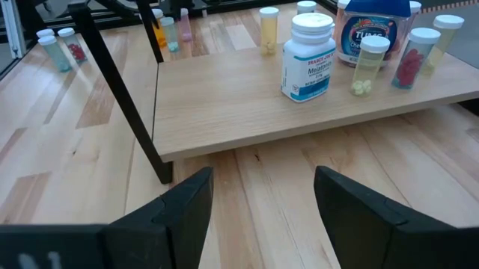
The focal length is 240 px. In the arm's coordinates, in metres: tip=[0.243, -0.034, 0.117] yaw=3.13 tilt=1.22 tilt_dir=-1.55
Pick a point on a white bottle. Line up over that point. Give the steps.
White bottle: at (308, 51)
Spot straight below the gripper: below the image
Gap right in the image ~ 0.051 m
Gap up in the image ~ 0.162 m
Image right, in the arm's axes = (cos(yaw), sin(yaw)) = (cos(3.13), sin(3.13)) = (-1.000, 0.012)
Image up, in the arm's axes = (-sin(yaw), cos(yaw)) = (-0.012, -1.000)
Move = gap right * image right + gap up * image up = 0.051 * (-1.000, 0.012) + 0.162 * (-0.012, -1.000) = (-0.053, -0.161) m
New position = tip + move = (0.243, -0.034) + (-0.053, -0.161) = (0.190, -0.195) m
Length of the move = sqrt((-0.053)**2 + (-0.161)**2) = 0.169 m
Lined up already (within 0.02 m)? 0.169 >= 0.02, so no
